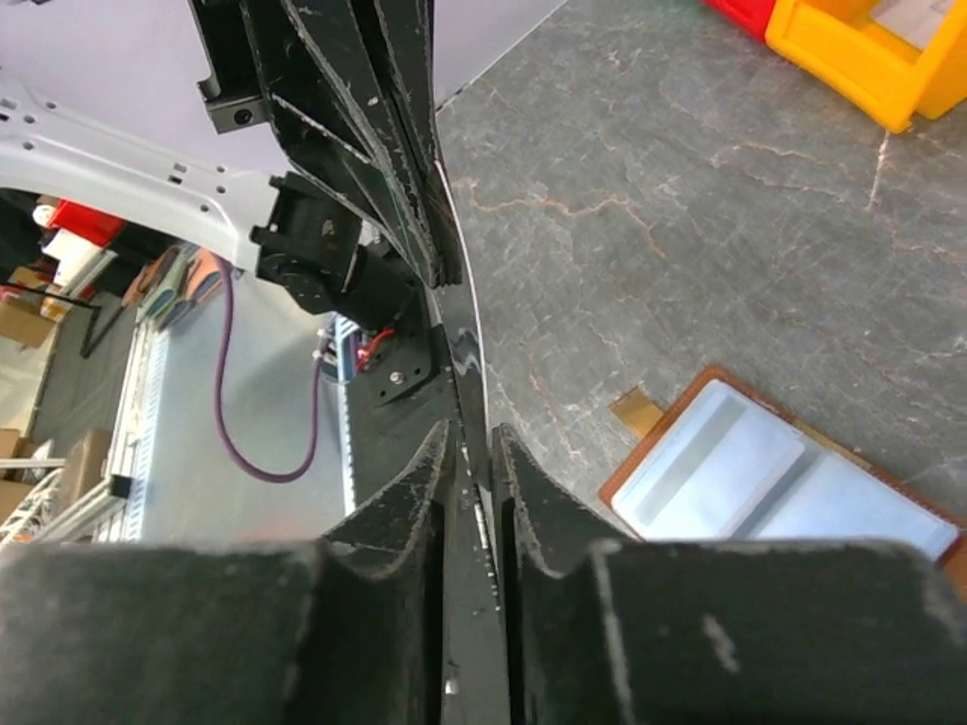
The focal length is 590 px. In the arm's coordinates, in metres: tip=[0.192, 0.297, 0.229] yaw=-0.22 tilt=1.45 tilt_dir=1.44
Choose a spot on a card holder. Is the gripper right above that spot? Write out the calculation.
Card holder: at (771, 468)
Going straight down, the gripper lands at: (716, 572)
Gap right in the image ≈ 0.040 m
Gap up in the image ≈ 0.043 m
Image right, in the arm's axes = (cos(yaw), sin(yaw)) = (cos(-0.22), sin(-0.22)) = (0.976, -0.218)
Image up, in the arm's axes = (-sin(yaw), cos(yaw)) = (0.218, 0.976)
Move = gap right · image right + gap up · image up = 0.040 · (0.976, -0.218) + 0.043 · (0.218, 0.976) = (0.048, 0.033) m
New position = tip + move = (0.192, 0.297) + (0.048, 0.033) = (0.240, 0.330) m
Distance to move = √(0.048² + 0.033²) = 0.058 m
Lined up (within 0.02 m)? 0.058 ≥ 0.02, so no
